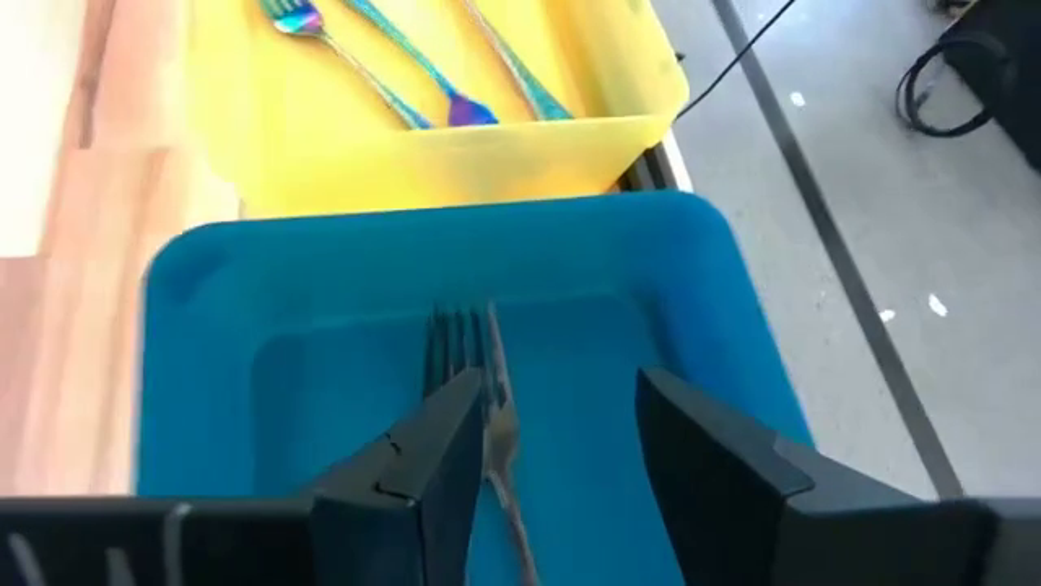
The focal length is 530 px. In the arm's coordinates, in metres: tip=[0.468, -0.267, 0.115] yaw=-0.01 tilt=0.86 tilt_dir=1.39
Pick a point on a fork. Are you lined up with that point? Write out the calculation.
Fork: at (467, 113)
Going straight down, the gripper lands at: (494, 470)
Gap right in the picture ≈ -0.019 m
Gap up in the picture ≈ 0.171 m
Picture right, in the arm's axes = (cos(yaw), sin(yaw)) = (cos(-0.01), sin(-0.01)) = (1.000, -0.010)
Picture up, in the arm's axes = (-sin(yaw), cos(yaw)) = (0.010, 1.000)
Move = gap right · picture right + gap up · picture up = -0.019 · (1.000, -0.010) + 0.171 · (0.010, 1.000) = (-0.017, 0.171) m
Goal = tip + move = (0.468, -0.267) + (-0.017, 0.171) = (0.451, -0.096) m
Length of the move = √((-0.017)² + 0.171²) = 0.172 m
Lined up (within 0.02 m)? 0.172 ≥ 0.02, so no
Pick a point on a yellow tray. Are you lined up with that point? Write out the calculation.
Yellow tray: at (319, 124)
Going straight down, the gripper lands at: (494, 470)
Gap right in the picture ≈ -0.089 m
Gap up in the picture ≈ 0.156 m
Picture right, in the arm's axes = (cos(yaw), sin(yaw)) = (cos(-0.01), sin(-0.01)) = (1.000, -0.010)
Picture up, in the arm's axes = (-sin(yaw), cos(yaw)) = (0.010, 1.000)
Move = gap right · picture right + gap up · picture up = -0.089 · (1.000, -0.010) + 0.156 · (0.010, 1.000) = (-0.087, 0.157) m
Goal = tip + move = (0.468, -0.267) + (-0.087, 0.157) = (0.381, -0.110) m
Length of the move = √((-0.087)² + 0.157²) = 0.179 m
Lined up (within 0.02 m)? 0.179 ≥ 0.02, so no
